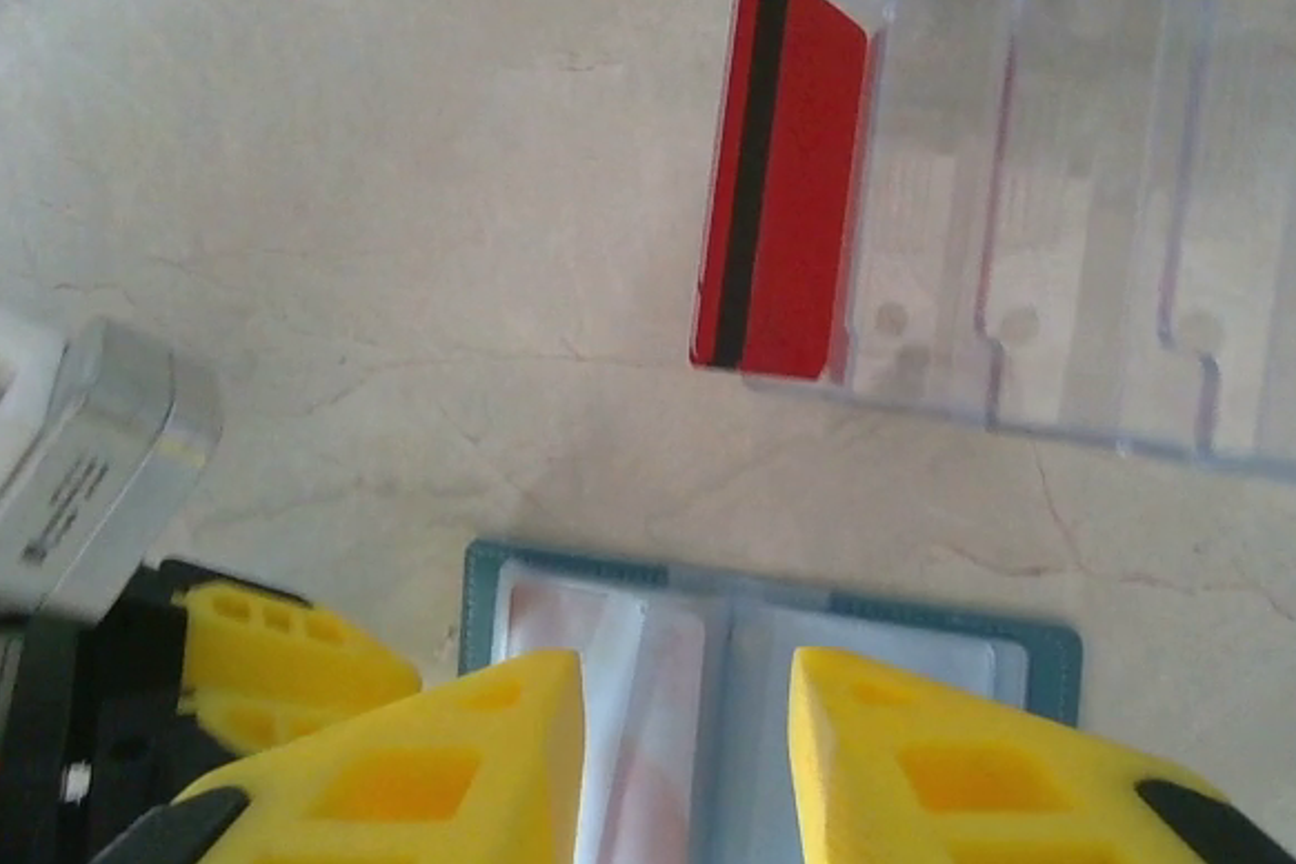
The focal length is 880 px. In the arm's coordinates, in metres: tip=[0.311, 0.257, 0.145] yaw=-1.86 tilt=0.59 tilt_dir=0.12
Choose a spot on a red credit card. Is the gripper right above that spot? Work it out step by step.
Red credit card: at (796, 89)
Where the gripper would land: (818, 541)
Error right in the image ≈ 0.002 m
Error up in the image ≈ 0.103 m
Image right, in the arm's axes = (cos(yaw), sin(yaw)) = (cos(-1.86), sin(-1.86)) = (-0.285, -0.958)
Image up, in the arm's axes = (-sin(yaw), cos(yaw)) = (0.958, -0.285)
Move = error right × image right + error up × image up = 0.002 × (-0.285, -0.958) + 0.103 × (0.958, -0.285) = (0.098, -0.031) m
Goal = tip + move = (0.311, 0.257) + (0.098, -0.031) = (0.409, 0.226) m
Distance to move = √(0.098² + (-0.031)²) = 0.103 m
Lined up (within 0.02 m)? 0.103 ≥ 0.02, so no
